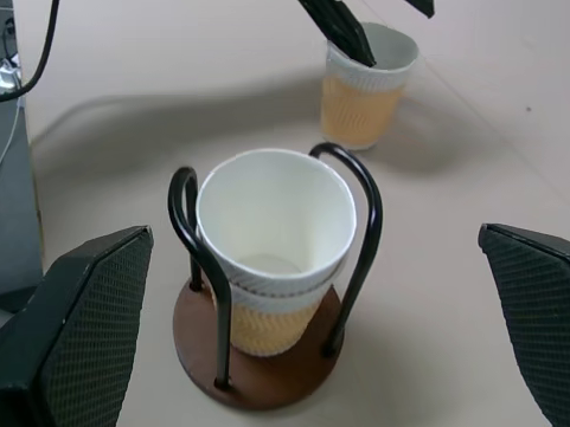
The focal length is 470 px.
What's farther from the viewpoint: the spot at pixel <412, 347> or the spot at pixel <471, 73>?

spot at pixel <471, 73>

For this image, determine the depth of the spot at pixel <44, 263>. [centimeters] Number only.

30.0

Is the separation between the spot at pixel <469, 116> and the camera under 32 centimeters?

No

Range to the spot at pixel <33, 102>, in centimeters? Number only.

39.1

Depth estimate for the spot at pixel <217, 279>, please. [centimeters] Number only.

18.0

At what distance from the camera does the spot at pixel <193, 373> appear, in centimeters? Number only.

26.0

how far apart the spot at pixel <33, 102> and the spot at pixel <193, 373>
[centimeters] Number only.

28.2

